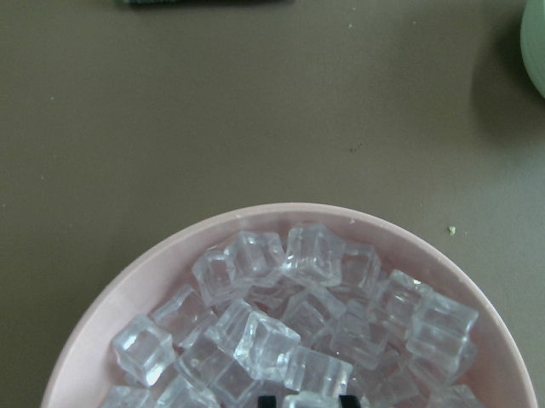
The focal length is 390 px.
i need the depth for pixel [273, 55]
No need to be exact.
28 centimetres.
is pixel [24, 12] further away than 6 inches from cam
Yes.
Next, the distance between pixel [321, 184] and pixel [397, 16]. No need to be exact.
14 centimetres.
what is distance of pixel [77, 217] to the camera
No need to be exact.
26 centimetres.
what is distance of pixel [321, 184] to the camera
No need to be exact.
27 centimetres.
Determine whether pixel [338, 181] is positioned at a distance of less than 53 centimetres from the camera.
Yes.
